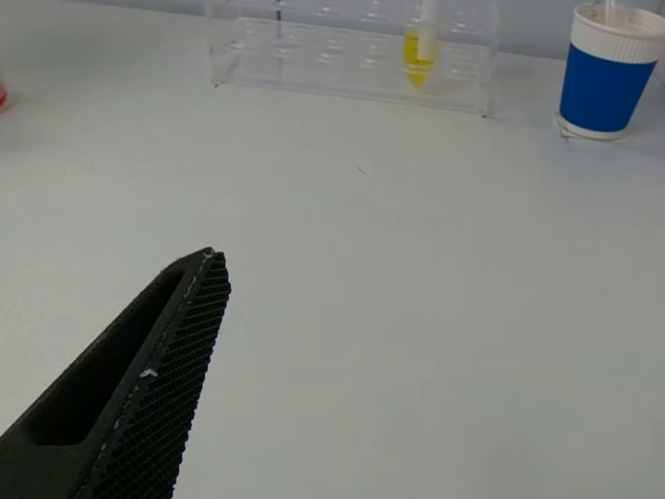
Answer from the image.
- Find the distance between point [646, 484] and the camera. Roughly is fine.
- Around 0.23 meters.
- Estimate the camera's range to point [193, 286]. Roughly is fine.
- Approximately 0.11 meters.
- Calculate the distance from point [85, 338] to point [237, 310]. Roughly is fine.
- Somewhere around 0.07 meters.
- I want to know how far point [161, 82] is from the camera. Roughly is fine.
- I'd say 0.53 meters.
